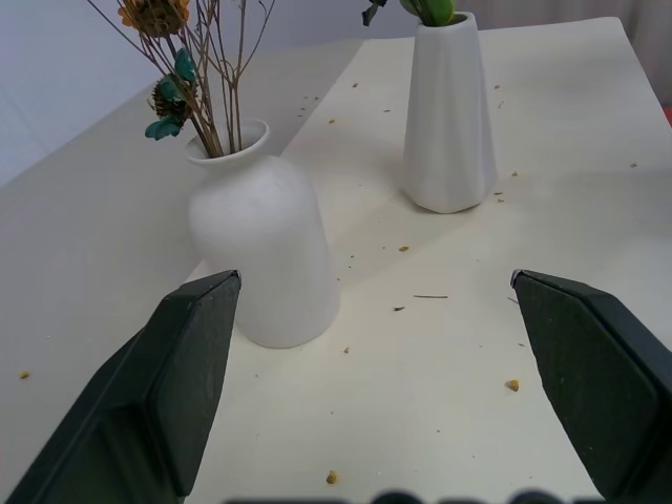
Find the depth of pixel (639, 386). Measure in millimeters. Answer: ~61 millimeters
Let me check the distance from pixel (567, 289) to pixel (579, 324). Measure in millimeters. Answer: ~9 millimeters
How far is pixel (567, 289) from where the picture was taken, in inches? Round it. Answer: ~3 inches
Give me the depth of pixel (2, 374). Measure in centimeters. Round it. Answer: ~32 centimeters
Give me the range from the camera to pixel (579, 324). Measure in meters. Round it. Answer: ~0.08 meters
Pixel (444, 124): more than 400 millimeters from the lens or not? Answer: No
